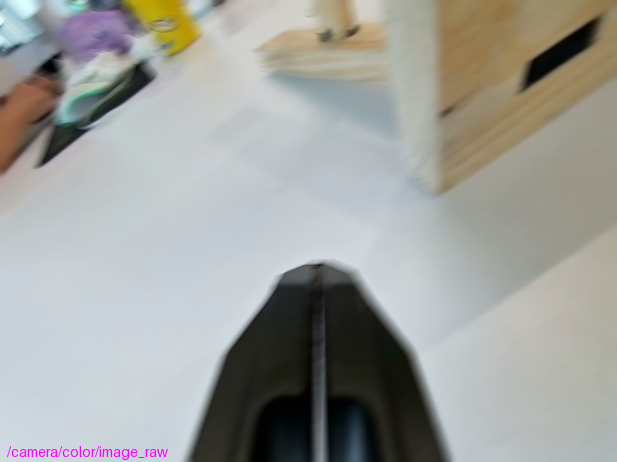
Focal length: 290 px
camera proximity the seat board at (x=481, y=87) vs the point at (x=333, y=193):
The seat board at (x=481, y=87)
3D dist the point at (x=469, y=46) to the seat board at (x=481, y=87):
2.0 cm
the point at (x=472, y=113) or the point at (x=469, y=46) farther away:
The point at (x=472, y=113)
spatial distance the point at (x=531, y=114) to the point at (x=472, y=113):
3.9 cm
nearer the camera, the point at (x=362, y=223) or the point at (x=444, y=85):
The point at (x=444, y=85)
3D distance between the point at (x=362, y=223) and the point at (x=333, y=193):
3.0 cm
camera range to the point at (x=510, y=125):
13.6 cm
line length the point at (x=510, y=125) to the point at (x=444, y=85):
5.2 cm
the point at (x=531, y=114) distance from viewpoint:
13.6 cm
